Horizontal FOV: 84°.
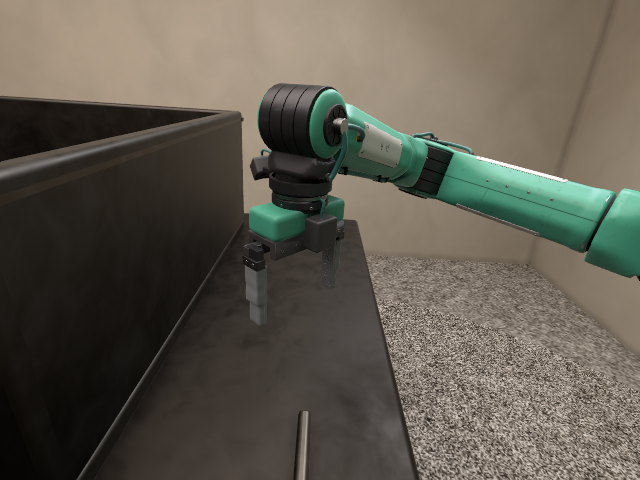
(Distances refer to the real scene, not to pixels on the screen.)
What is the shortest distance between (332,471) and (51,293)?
0.403m

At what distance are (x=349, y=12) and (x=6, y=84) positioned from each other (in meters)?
2.451

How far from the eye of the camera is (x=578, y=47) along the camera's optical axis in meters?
2.367

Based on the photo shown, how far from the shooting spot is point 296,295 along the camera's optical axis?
87.4 centimetres

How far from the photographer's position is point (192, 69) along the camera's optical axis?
8.041 ft

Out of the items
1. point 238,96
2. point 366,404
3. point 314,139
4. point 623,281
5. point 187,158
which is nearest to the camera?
point 314,139

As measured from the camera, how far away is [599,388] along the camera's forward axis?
5.639 ft

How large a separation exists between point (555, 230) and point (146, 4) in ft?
9.101

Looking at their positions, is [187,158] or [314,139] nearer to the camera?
[314,139]

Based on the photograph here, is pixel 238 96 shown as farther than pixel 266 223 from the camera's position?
Yes

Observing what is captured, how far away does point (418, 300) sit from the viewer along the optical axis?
2.361 m

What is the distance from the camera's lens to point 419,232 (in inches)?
114.10

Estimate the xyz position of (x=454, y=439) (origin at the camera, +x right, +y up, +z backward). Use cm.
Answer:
(53.7, -79.7, -141.3)

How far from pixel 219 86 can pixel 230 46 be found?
0.881 ft

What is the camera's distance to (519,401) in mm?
1613

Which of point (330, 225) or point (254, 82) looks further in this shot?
point (254, 82)

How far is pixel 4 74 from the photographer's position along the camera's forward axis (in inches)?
97.62

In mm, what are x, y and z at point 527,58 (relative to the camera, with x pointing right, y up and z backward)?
(1406, 1230, -2396)

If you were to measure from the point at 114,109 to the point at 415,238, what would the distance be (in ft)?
7.716

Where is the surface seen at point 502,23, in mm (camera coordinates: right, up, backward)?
(1197, 1420, -2319)

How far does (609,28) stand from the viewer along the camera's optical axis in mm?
2290

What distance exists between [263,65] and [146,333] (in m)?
2.316

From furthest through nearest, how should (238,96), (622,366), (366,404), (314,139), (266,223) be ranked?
(238,96)
(622,366)
(366,404)
(266,223)
(314,139)
